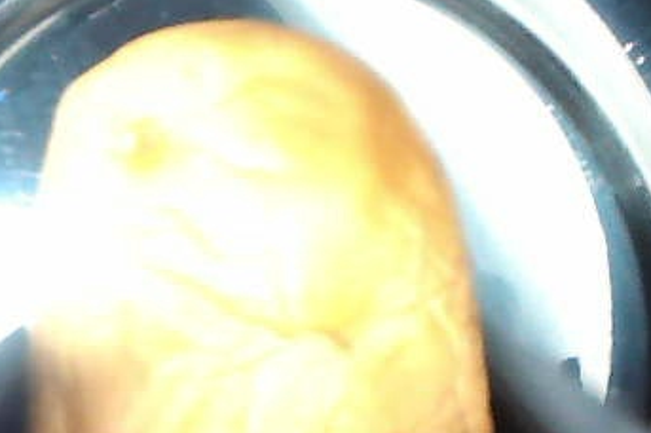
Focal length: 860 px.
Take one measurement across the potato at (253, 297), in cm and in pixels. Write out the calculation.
Real span ≈ 4.4 cm
Edges: (57, 297), (473, 297)
Span in pixels = 473 − 57 = 416 px
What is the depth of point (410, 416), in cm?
8.2
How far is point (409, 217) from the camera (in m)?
0.09
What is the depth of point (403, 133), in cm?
9.7
